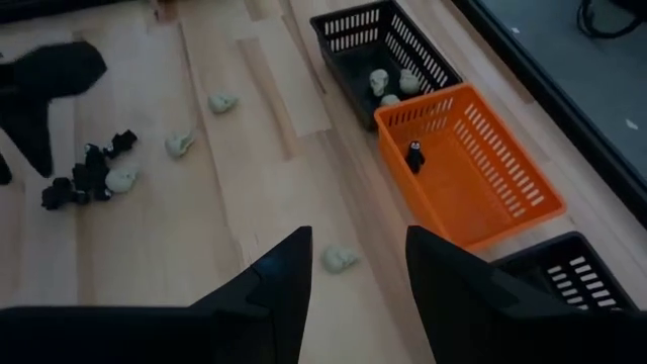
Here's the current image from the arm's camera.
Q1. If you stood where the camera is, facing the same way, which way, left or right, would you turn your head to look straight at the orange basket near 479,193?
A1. right

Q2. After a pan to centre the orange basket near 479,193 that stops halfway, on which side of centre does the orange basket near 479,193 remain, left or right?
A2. right

